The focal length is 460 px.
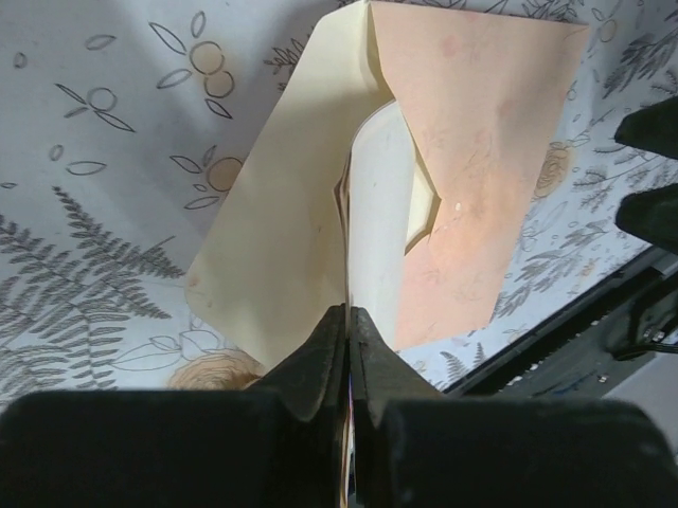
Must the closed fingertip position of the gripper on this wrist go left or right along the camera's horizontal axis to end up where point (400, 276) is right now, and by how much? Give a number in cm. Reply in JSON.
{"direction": "right", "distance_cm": 2.4}

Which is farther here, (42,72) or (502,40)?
(502,40)

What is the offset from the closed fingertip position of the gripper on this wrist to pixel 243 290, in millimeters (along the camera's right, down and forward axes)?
(-39, -6, 26)

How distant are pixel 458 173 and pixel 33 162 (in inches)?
5.83

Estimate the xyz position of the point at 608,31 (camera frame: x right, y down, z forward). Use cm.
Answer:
(11.7, -9.7, 19.2)

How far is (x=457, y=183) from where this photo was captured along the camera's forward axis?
7.54 inches

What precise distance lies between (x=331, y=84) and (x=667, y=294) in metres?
0.325

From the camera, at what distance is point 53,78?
0.401ft

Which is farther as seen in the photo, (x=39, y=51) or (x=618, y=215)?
(x=618, y=215)

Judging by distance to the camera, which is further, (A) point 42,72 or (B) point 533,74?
(B) point 533,74

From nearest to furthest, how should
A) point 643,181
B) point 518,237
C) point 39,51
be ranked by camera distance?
point 39,51, point 518,237, point 643,181

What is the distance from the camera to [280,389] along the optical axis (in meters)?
0.081

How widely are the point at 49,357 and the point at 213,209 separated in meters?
0.078

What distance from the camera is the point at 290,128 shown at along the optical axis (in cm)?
15.0

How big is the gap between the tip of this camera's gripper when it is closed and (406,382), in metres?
0.066

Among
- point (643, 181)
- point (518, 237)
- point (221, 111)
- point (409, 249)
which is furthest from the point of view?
point (643, 181)

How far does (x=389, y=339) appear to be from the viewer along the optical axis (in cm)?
21.9

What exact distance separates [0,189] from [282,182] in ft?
0.266

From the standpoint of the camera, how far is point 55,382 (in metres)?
0.168

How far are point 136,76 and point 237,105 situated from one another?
0.030 metres

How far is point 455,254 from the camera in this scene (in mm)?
217

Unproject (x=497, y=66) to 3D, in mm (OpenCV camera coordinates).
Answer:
(60, -71, 170)

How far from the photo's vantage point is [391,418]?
1.32 inches

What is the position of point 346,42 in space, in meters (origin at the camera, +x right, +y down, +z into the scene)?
(0.003, -0.066, 0.142)

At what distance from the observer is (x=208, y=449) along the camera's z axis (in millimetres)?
31

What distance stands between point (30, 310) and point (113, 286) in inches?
1.02

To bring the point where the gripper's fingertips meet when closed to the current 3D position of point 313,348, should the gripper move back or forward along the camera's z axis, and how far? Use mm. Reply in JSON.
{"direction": "back", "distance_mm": 46}
